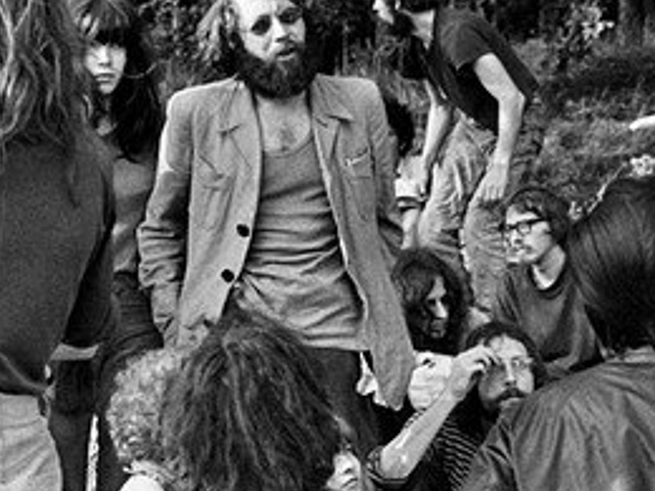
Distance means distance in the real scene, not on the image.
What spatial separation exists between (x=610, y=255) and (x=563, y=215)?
12.0 feet

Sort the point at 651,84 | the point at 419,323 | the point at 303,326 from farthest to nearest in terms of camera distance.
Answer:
the point at 651,84, the point at 419,323, the point at 303,326

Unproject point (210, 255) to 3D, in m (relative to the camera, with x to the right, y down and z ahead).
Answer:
(-0.33, 0.03, 5.44)

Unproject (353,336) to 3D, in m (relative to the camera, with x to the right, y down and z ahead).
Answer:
(0.08, 0.26, 5.52)

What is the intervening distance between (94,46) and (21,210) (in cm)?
271

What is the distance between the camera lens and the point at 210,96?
217 inches

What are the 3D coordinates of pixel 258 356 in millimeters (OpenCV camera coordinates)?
(-130, 209, 3637)

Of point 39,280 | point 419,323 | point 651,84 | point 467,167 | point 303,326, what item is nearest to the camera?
point 39,280

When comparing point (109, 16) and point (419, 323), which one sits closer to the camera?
point (109, 16)

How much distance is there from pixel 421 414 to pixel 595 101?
12.1 m

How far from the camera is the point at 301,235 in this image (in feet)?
18.0

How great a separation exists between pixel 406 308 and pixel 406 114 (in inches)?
151

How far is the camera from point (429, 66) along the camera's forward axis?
857 cm

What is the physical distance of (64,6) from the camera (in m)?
3.07

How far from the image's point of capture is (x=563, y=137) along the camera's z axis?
16672mm

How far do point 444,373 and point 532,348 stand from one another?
31 centimetres

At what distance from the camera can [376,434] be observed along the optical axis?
20.7 ft

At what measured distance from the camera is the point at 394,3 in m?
8.45

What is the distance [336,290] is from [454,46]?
298 centimetres

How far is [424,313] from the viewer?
6.71 meters

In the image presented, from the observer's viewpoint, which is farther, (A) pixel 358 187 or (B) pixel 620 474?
(A) pixel 358 187

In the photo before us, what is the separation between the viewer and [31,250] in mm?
2992
